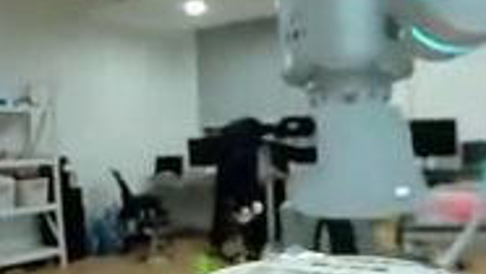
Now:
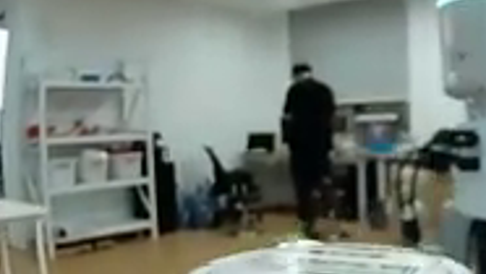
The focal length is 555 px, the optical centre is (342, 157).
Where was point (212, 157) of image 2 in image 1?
[120, 182]
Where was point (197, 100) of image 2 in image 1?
[104, 123]
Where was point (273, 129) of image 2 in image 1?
[180, 152]
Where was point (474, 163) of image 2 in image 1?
[310, 154]
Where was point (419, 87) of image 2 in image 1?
hidden
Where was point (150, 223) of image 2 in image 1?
[58, 250]
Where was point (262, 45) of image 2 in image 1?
[169, 67]
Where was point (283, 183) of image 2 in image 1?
[192, 207]
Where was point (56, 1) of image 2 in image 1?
out of view
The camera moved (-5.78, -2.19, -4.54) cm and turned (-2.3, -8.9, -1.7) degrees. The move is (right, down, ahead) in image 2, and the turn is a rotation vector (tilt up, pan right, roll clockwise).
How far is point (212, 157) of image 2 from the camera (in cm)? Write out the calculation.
Same point in image 1: (120, 182)
Lens distortion: too large to triangulate
Depth ≈ 570.9 cm
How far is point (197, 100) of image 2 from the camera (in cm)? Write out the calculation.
Same point in image 1: (104, 123)
Lens distortion: too large to triangulate
Depth ≈ 574.5 cm
